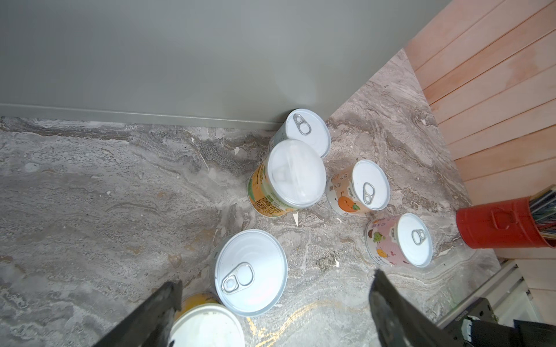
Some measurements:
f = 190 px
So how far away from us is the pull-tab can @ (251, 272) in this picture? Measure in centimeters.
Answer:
roughly 19.5cm
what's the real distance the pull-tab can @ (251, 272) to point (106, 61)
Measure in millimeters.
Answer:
roughly 222mm
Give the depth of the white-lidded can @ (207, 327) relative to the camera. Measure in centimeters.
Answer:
roughly 15.6cm
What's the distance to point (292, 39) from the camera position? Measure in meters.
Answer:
roughly 0.181m
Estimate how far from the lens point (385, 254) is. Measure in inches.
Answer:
roughly 12.1in
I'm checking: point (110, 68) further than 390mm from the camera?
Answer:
no
